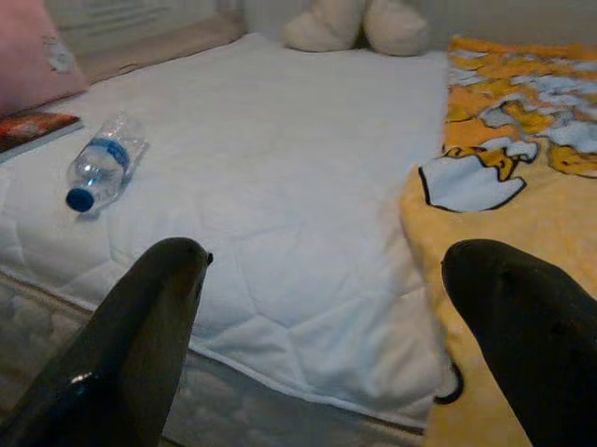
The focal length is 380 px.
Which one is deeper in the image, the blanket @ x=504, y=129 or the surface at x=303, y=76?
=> The surface at x=303, y=76
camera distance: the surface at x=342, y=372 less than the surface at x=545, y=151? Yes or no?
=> Yes
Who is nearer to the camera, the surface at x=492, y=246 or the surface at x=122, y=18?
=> The surface at x=492, y=246
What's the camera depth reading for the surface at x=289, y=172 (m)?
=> 0.534 m
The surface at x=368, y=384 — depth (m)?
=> 0.315 m
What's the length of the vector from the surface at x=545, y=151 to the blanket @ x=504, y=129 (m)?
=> 0.088 m
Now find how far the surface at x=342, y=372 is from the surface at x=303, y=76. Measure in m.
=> 0.811 m
